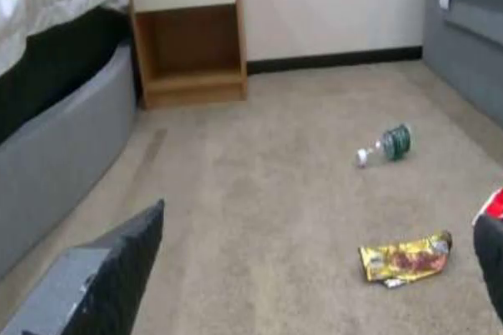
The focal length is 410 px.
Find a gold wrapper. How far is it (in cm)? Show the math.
Location: (400, 263)
Endpoints: (364, 269), (449, 252)
Span in pixels = sqrt((449 - 364)^2 + (269 - 252)^2) = 87 px
Physical span: about 16.5 cm
Depth = focal length * physical span / span in pixels = 410 * 16.5 / 87 = 77.8 cm
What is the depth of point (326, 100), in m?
1.551
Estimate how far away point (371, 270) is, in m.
0.747
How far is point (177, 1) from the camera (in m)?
1.463
